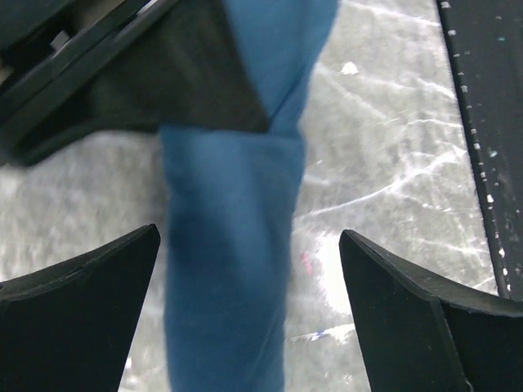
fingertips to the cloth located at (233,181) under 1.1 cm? no
